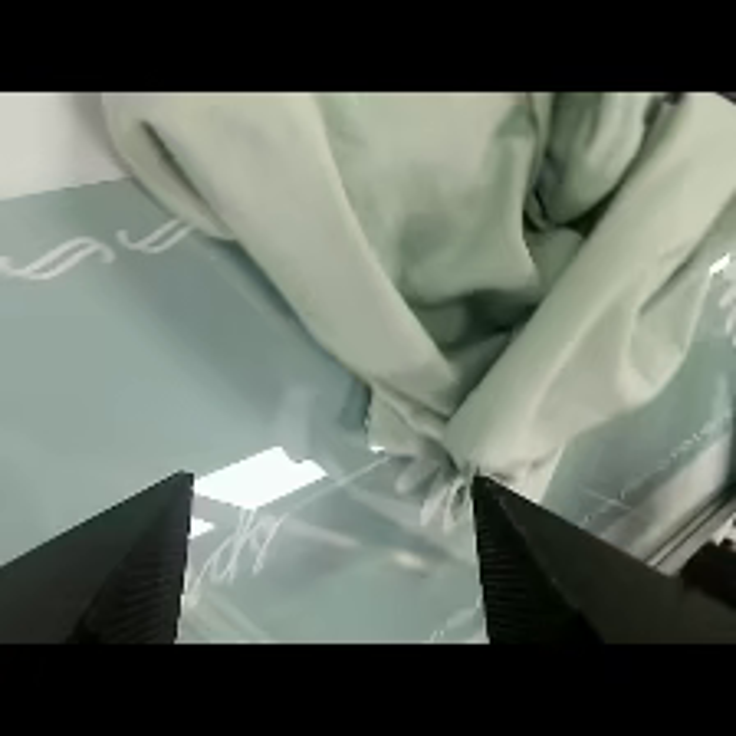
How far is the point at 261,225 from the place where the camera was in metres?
0.26

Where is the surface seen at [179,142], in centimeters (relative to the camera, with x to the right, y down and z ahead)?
(-4.8, -7.0, 23.1)

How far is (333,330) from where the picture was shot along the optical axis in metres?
0.29

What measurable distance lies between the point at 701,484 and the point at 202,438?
1.501 ft

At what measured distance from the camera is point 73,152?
0.22m

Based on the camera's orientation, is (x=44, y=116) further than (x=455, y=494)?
No

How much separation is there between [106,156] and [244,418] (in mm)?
101

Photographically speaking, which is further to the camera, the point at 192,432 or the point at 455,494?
the point at 455,494

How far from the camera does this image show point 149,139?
9.20 inches

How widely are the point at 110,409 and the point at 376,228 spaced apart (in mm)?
121

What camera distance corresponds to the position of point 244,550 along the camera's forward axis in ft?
0.97

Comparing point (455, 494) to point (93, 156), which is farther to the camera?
point (455, 494)

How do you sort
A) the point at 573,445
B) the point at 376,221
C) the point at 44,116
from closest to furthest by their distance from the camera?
the point at 44,116 < the point at 376,221 < the point at 573,445

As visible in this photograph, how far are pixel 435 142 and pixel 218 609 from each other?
0.19 meters

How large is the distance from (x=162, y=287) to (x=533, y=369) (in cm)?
14.2

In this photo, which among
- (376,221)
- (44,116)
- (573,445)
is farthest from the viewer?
(573,445)

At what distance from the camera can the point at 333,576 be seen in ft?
1.09

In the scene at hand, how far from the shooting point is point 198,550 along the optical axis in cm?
28.0

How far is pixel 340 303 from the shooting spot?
0.920ft

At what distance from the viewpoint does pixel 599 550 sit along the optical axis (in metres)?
0.09

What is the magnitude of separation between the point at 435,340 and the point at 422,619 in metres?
0.15

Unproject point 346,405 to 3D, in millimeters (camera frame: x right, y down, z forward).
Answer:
(2, 10, 315)

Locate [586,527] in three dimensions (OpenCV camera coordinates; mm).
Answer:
(149, 89, 481)
